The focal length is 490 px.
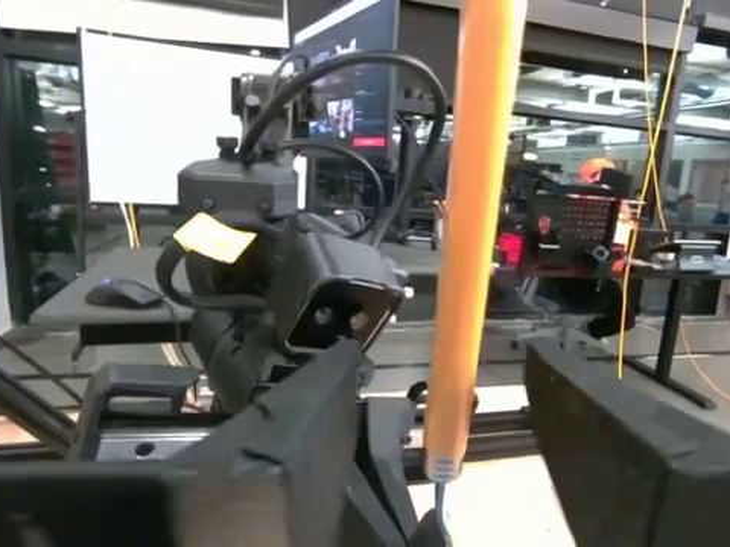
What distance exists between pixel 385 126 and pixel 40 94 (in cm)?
290.1

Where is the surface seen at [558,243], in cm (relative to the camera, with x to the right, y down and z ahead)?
(86.4, -13.2, 213.7)

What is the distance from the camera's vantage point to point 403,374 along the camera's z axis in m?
2.743

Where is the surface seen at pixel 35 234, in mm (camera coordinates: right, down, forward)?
(-1970, -233, 3115)

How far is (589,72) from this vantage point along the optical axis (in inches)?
138.71

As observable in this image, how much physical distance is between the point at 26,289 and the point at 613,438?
3.715 m

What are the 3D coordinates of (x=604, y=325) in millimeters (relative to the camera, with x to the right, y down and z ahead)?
(1216, 266, 2416)

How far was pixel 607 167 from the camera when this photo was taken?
2.152 metres

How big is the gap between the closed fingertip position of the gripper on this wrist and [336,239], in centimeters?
12.8

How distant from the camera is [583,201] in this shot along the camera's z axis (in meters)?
2.106

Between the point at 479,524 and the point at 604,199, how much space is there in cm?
203.1

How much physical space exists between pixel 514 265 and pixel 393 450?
214.8 cm

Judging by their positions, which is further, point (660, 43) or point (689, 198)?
point (689, 198)

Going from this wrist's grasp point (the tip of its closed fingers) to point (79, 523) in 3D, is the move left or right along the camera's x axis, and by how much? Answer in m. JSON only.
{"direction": "left", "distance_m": 0.040}

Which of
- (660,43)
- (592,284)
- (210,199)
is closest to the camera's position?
(210,199)

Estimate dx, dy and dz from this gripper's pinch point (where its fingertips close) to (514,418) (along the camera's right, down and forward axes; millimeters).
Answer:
(170, 165, 502)

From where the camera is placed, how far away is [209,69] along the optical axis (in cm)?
273.7

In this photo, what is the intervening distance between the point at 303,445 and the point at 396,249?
3.330ft

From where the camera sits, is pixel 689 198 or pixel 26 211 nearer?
pixel 26 211

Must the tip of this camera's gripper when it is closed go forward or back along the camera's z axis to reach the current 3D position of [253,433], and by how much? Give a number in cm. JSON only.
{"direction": "back", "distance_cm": 4.3}

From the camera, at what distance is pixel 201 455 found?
61 millimetres

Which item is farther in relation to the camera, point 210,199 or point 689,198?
point 689,198

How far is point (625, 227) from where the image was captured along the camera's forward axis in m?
2.247

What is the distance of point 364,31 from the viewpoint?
3.097 ft

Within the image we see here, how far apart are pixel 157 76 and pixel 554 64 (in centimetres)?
262.7

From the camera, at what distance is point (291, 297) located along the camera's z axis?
225 millimetres

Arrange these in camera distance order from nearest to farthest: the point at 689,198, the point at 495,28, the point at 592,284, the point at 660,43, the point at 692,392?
1. the point at 495,28
2. the point at 592,284
3. the point at 692,392
4. the point at 660,43
5. the point at 689,198
